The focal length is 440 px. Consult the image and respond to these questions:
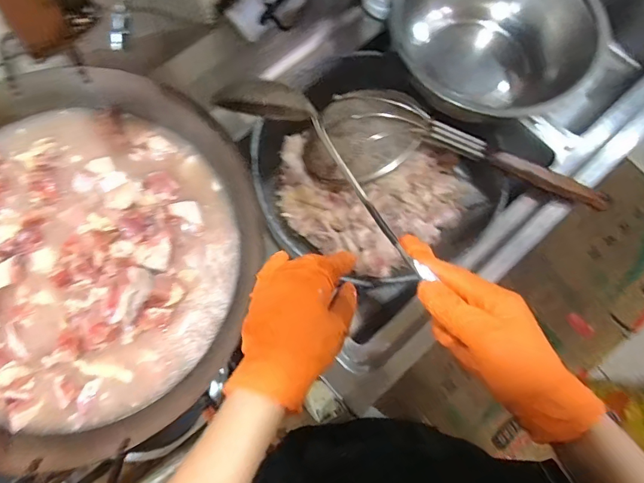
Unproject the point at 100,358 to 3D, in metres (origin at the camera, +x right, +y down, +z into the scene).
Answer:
(-0.274, 0.144, 0.521)

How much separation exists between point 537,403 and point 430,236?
0.524m

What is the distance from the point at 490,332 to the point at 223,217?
1.184ft

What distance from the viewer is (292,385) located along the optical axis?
377mm

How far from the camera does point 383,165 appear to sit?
32.36 inches

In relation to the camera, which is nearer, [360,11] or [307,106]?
[307,106]

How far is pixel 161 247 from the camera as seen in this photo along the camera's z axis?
1.783 feet

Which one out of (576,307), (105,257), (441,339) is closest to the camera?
(441,339)

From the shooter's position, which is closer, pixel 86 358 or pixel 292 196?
pixel 86 358

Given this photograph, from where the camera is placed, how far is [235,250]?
56.8 cm

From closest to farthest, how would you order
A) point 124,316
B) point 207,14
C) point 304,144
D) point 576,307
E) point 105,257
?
1. point 124,316
2. point 105,257
3. point 207,14
4. point 304,144
5. point 576,307

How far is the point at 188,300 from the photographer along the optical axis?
0.549 m

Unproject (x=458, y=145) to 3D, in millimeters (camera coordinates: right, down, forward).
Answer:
(231, -165, 783)

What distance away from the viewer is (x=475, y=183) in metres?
1.034

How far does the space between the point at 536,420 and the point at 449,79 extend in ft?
2.379

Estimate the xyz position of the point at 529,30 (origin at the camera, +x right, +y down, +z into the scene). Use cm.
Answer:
(37.9, -39.0, 85.3)

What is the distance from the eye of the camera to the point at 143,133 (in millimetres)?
605

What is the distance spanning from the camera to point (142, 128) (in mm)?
607

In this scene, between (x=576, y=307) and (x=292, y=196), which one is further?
(x=576, y=307)

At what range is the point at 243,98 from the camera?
40.0 centimetres

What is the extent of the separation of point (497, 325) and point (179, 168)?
17.46 inches

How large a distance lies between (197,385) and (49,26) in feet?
1.321

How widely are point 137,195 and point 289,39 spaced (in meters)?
0.628
